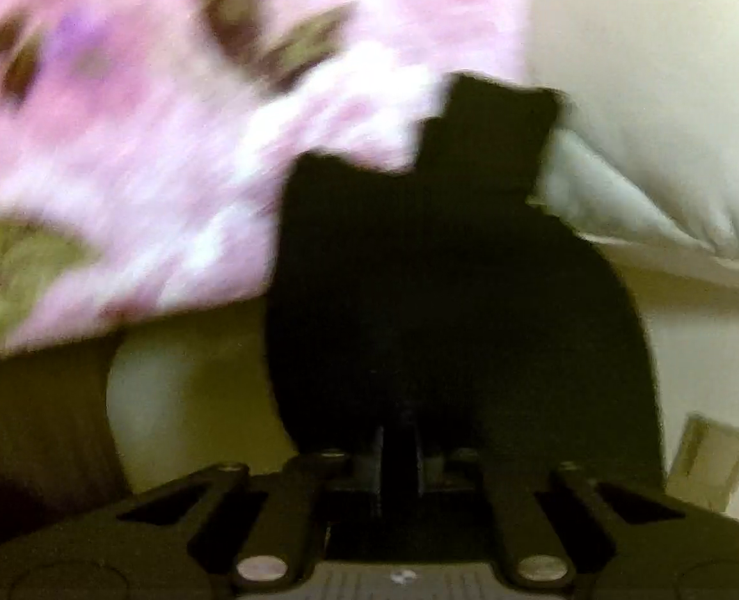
Which of the surface at (184, 169) and the surface at (606, 192) is the camera farther from?
=> The surface at (606, 192).
closest to cam between the surface at (562, 181) and the surface at (27, 110)?
=> The surface at (27, 110).
what depth is the surface at (306, 27) at
=> About 17.5 centimetres.
Can you measure the surface at (184, 169) to the surface at (306, 27)?
=> About 7.8 centimetres.
Between the surface at (102, 373) and the surface at (611, 542), what's closest to the camera?
=> The surface at (611, 542).
What distance separates the surface at (606, 192) from the surface at (102, 373)?
=> About 70.7 centimetres.
